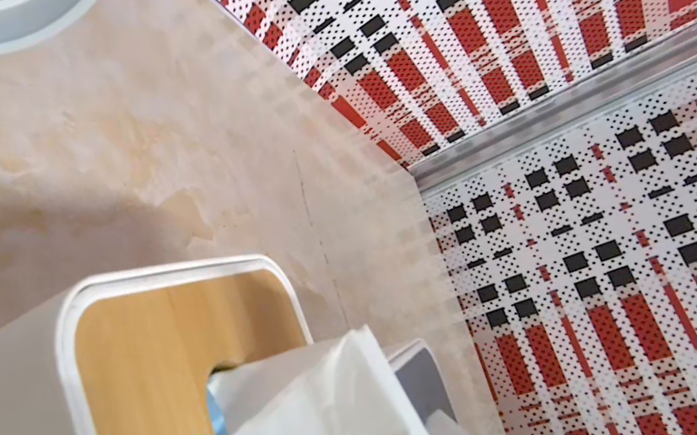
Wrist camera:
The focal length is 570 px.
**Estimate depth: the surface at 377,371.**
Roughly 17 cm.

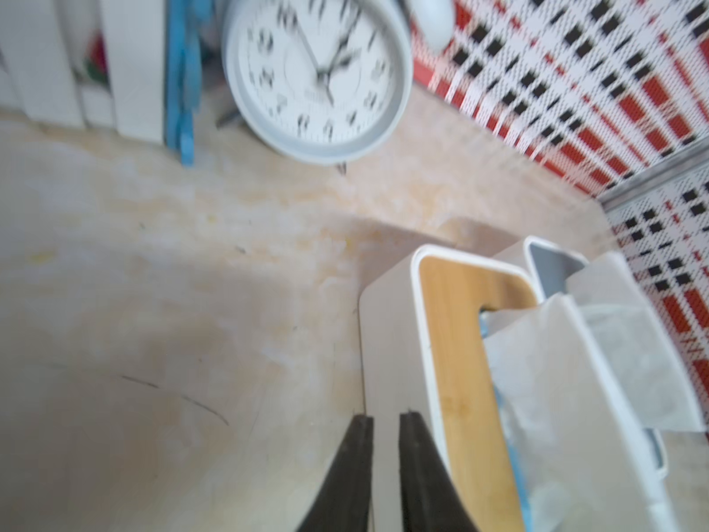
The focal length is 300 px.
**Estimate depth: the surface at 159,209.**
Roughly 17 cm.

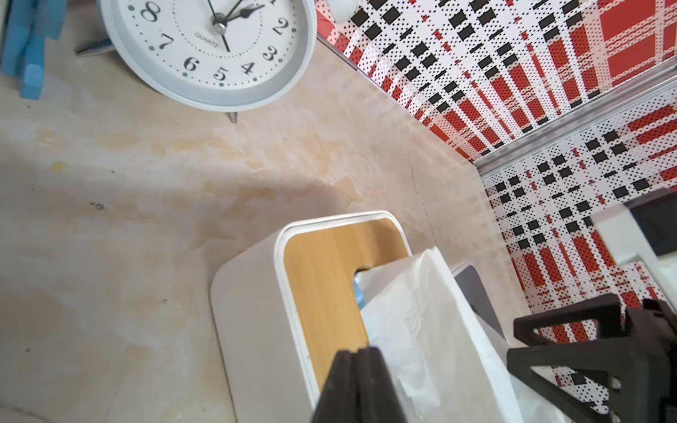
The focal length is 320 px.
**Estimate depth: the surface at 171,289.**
Roughly 17 cm.

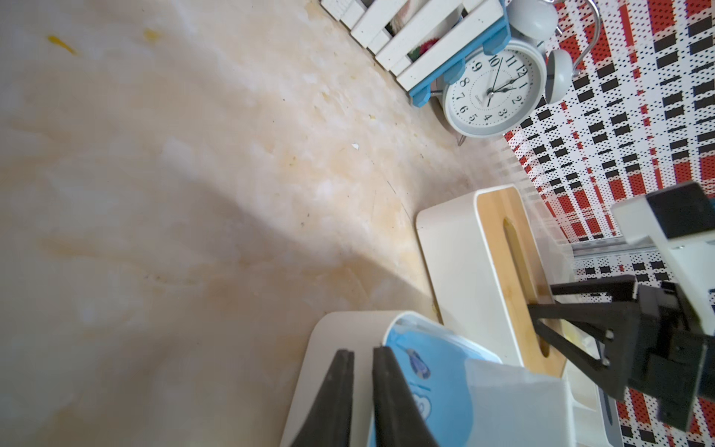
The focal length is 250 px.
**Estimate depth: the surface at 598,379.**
Roughly 20 cm.

